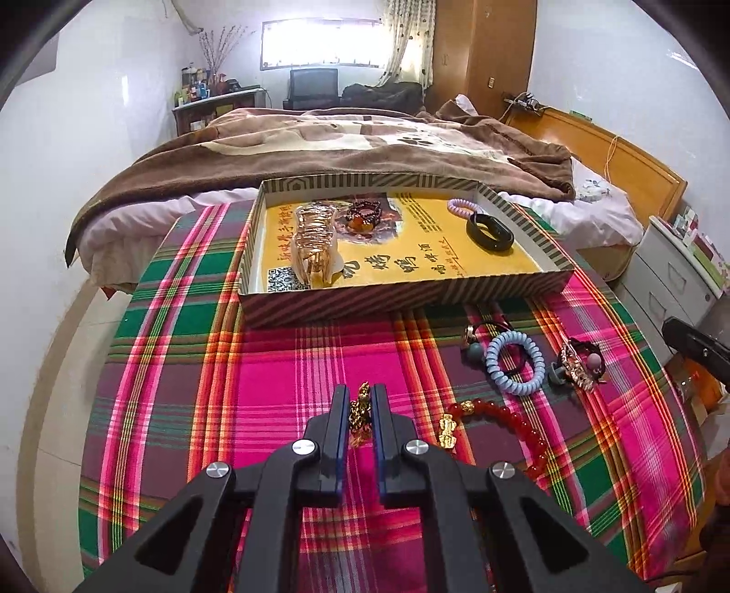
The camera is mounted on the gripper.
please estimate depth for point (418, 236)
Report lengths in centimeters.
Answer:
Looks like 29.7 centimeters.
How far is point (330, 106) from me, looking through this camera? Report lengths in centimeters.
Answer:
The depth is 193.2 centimeters.
What's the z-distance of point (232, 146) from the camera? Report lengths in centimeters.
Answer:
About 61.3 centimeters.
At what distance from the camera does point (393, 144) appear? Report lengths in centimeters.
Answer:
Looks like 75.3 centimeters.
Between point (488, 271) and point (586, 238), what's the distance? Report lengths in centimeters.
Answer:
Approximately 69.4 centimeters.
